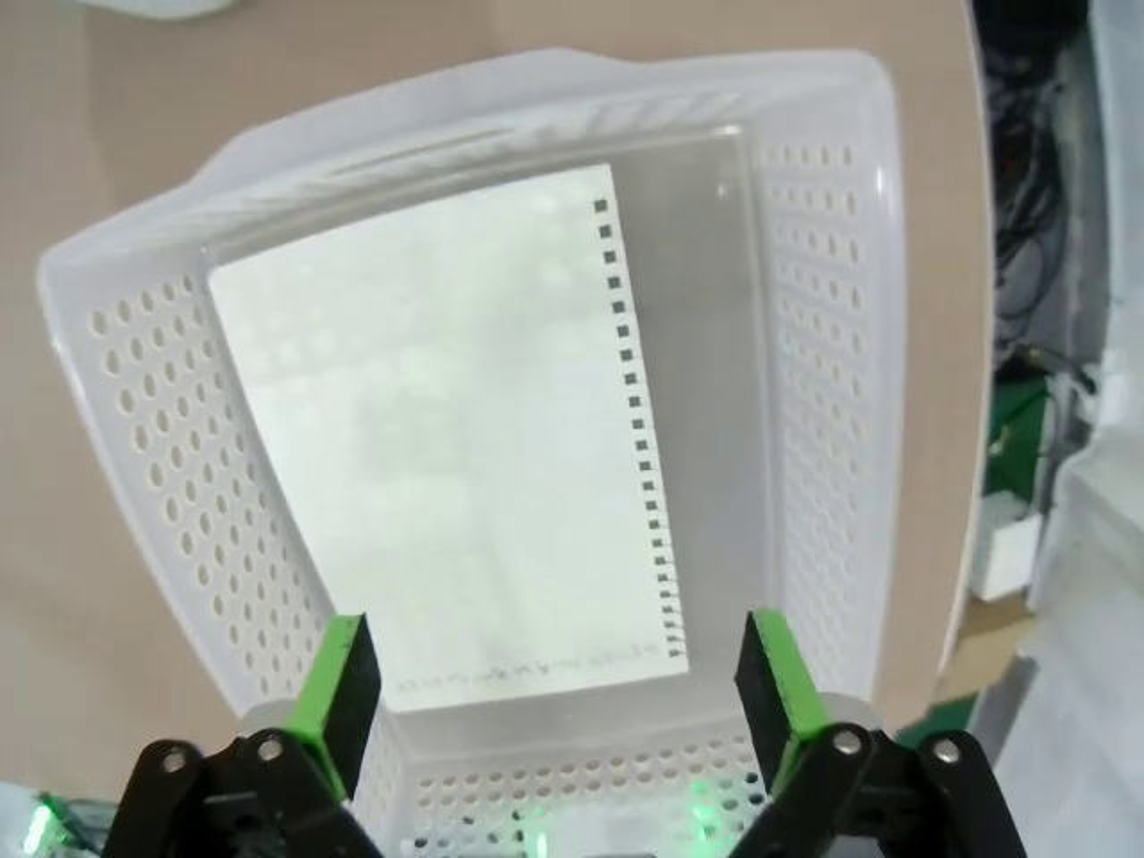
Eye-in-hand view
The paper: how wide? Tell me briefly. Close to 14.0cm.
Which one is deeper in the image, the basket or the paper? Tell me briefly. The paper, I'd say.
